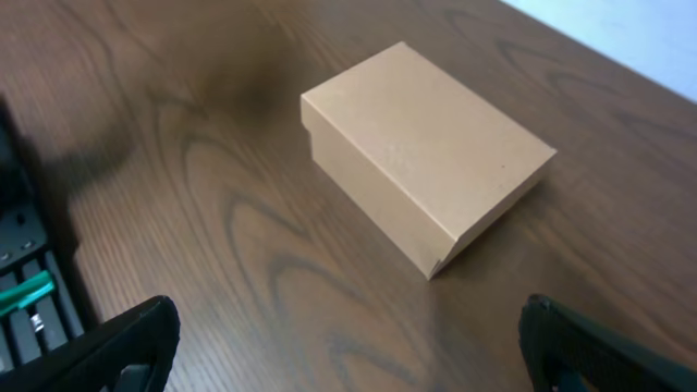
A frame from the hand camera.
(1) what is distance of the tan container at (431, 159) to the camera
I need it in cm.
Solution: 29.4 cm or so.
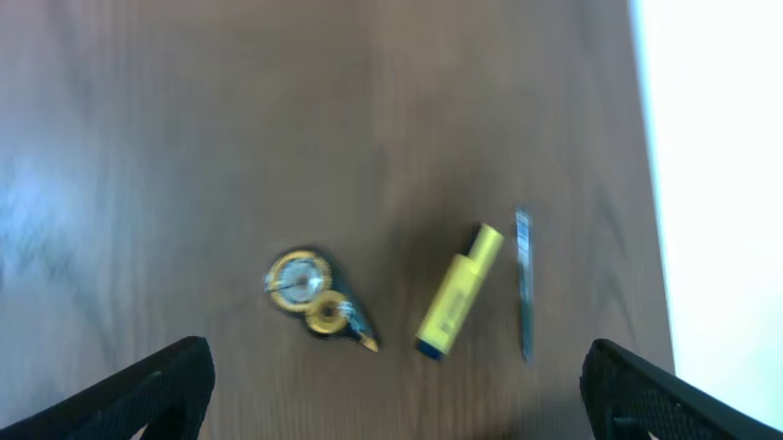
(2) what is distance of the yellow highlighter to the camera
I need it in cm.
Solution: 32.3 cm or so.
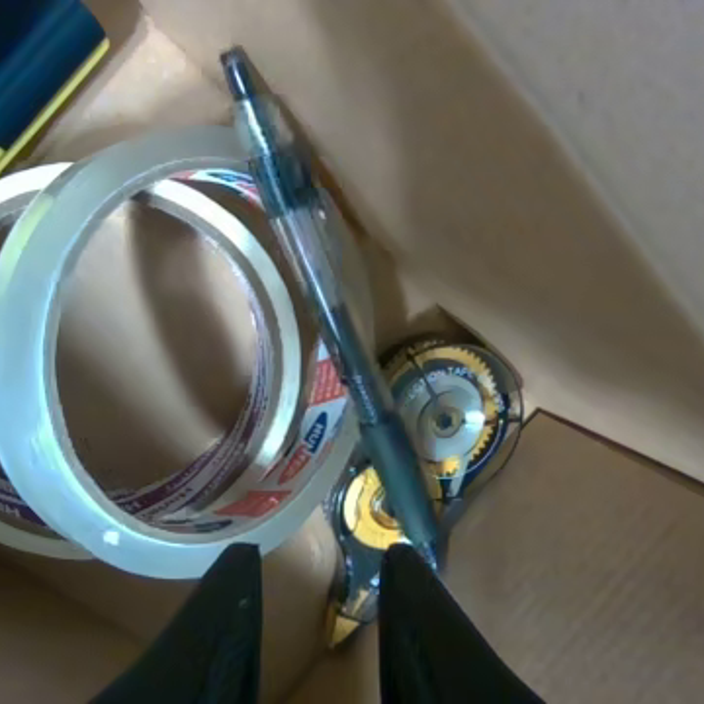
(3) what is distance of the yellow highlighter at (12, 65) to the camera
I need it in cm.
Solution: 12.6 cm or so.
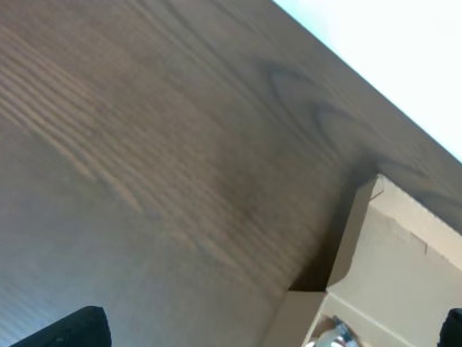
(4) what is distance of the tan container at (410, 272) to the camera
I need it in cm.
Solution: 40.5 cm or so.
